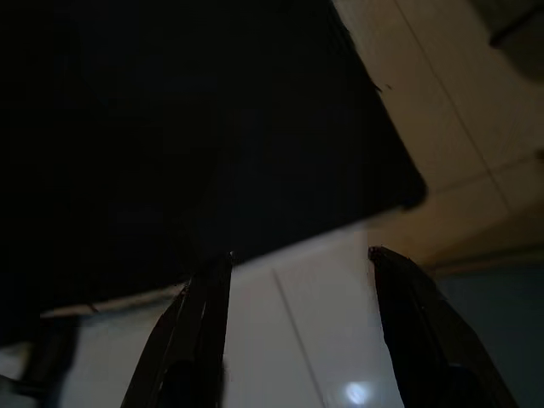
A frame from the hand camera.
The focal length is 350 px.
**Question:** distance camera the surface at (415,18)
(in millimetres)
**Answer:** approx. 992 mm

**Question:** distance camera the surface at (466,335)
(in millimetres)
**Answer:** approx. 73 mm

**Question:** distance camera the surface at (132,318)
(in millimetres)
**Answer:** approx. 644 mm

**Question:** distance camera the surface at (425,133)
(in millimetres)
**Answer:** approx. 878 mm

